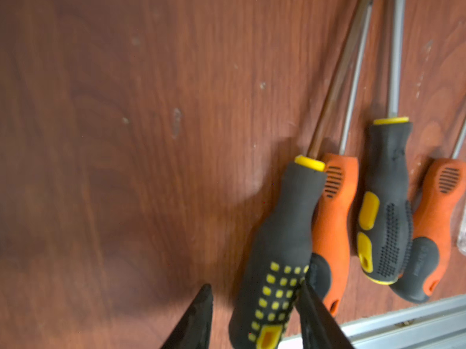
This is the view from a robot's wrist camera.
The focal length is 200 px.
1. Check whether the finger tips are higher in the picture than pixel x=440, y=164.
No.
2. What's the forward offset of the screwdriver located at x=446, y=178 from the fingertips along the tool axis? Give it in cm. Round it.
4 cm or so.
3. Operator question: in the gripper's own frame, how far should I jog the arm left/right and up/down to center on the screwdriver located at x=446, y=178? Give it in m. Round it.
It's 0.11 m to the right and 0.04 m up.
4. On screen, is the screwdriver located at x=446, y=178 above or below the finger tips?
The screwdriver located at x=446, y=178 appears above the finger tips in the picture.
